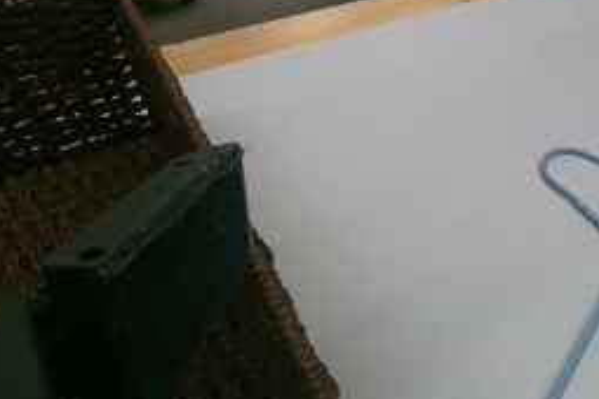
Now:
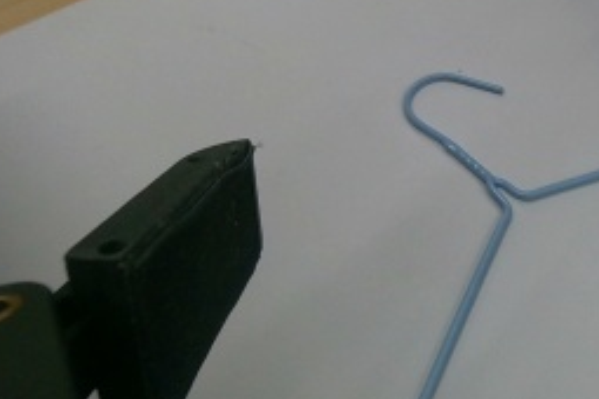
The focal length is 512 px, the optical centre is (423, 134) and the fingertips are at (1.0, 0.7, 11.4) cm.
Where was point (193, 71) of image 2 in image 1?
[371, 115]
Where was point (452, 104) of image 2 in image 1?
[580, 173]
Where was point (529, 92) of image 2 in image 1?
out of view
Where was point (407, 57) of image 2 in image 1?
[541, 131]
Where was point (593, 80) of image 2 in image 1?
out of view
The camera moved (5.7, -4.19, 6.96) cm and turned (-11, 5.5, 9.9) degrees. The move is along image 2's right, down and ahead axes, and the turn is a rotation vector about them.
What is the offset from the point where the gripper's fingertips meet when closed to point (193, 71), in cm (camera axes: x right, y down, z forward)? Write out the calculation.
Match in image 1: (371, 115)
Lens distortion: small
Without the rotation = (371, 115) rotated by (11, -5.5, -9.9) degrees = (308, 28)
Shift in x = 308 − 193 = 115 px
Pixels from centre = 308 − 423 = -115 px
Depth = (focal length × move right − pixels from centre × move ahead) ÷ shift = (512 × 5.7 − (-115) × 6.96) ÷ 115 = (2918.4 − (-800.4)) ÷ 115 = 3718.8 ÷ 115 = 32.3 cm
Right of the camera = (x − centre x) × depth ÷ focal length = (193 − 423) × 32.3 ÷ 512 = -14.5 cm
Down from the camera = (y − centre y) × depth ÷ focal length = (71 − 134) × 32.3 ÷ 512 = -4.0 cm
Offset = (right, down, depth) − fingertips = (-14.5, -4.0, 32.3) − (1.0, 0.7, 11.4) = (-15.5, -4.7, 20.9) cm
Would the fingertips close on that exact spot? no
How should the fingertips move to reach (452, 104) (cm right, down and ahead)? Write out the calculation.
Match in image 1: (580, 173)
Lens distortion: small
Without the rotation = (580, 173) rotated by (11, -5.5, -9.9) degrees = (525, 52)
Shift in x = 525 − 452 = 73 px
Pixels from centre = 525 − 423 = 102 px
Depth = (focal length × move right − pixels from centre × move ahead) ÷ shift = (512 × 5.7 − 102 × 6.96) ÷ 73 = (2918.4 − 709.92) ÷ 73 = 2208.48 ÷ 73 = 30.3 cm
Right of the camera = (x − centre x) × depth ÷ focal length = (452 − 423) × 30.3 ÷ 512 = 1.7 cm
Down from the camera = (y − centre y) × depth ÷ focal length = (104 − 134) × 30.3 ÷ 512 = -1.8 cm
Offset = (right, down, depth) − fingertips = (1.7, -1.8, 30.3) − (1.0, 0.7, 11.4) = (0.7, -2.5, 18.9) cm
Would the fingertips close on that exact spot? no
